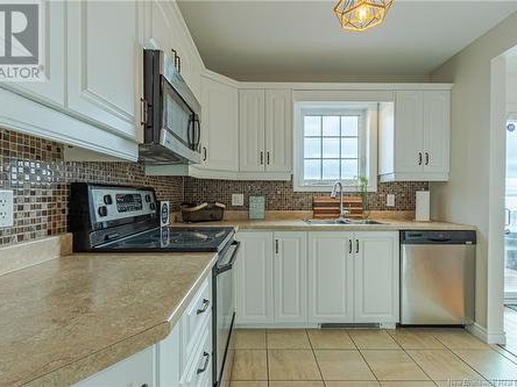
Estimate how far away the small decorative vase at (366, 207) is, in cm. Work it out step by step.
Edge pixels: (365, 193), (367, 218)
True span ~ 24.6 cm
Apparent span = sqrt((367 - 365)**2 + (218 - 193)**2) = 25 px
Focal length ~ 340 px
Distance from the camera = focal length * true span / apparent span = 340 * 24.6 / 25 = 334.6 cm
